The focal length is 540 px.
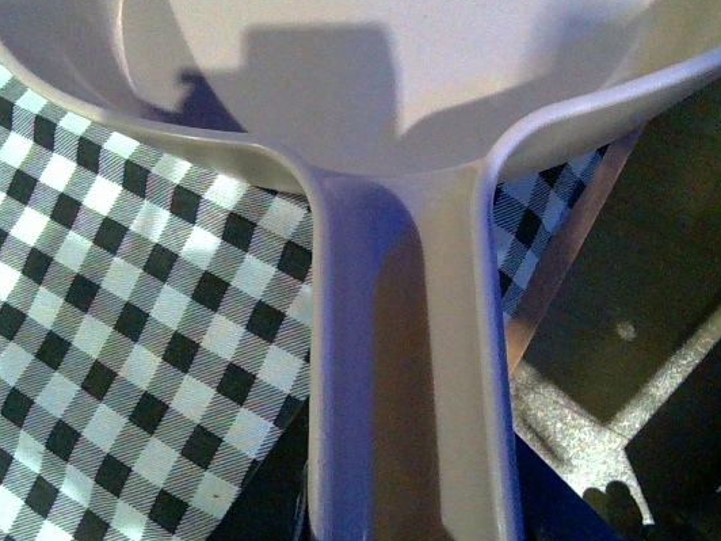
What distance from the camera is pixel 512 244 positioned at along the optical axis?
0.164 metres

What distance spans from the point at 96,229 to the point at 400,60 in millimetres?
112

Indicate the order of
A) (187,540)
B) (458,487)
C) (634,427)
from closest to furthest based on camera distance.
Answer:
(458,487)
(187,540)
(634,427)

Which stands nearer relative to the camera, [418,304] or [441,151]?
[418,304]

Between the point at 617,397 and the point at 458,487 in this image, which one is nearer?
the point at 458,487

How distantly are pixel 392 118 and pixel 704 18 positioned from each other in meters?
0.086

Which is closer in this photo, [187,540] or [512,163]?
[512,163]

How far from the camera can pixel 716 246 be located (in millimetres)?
631

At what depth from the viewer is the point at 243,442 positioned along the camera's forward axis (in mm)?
156

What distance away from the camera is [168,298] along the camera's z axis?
16.8 cm

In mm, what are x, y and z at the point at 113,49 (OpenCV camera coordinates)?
(-78, -70, 170)

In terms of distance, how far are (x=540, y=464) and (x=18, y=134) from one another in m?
0.199

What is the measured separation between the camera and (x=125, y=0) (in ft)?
0.582

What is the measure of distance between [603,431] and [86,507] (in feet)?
1.974

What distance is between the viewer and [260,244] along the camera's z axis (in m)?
0.165

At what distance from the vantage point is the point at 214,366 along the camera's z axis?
0.162 m

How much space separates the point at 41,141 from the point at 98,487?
0.119 metres

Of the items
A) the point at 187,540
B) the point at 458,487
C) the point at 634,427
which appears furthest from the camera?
the point at 634,427

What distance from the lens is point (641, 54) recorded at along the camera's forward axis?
0.508ft

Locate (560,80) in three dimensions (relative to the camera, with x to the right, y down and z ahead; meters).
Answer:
(0.057, -0.054, 0.157)

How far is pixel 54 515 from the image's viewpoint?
16.2 cm

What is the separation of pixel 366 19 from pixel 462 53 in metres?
0.032

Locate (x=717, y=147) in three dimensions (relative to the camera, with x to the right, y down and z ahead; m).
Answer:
(0.417, -0.144, 0.644)
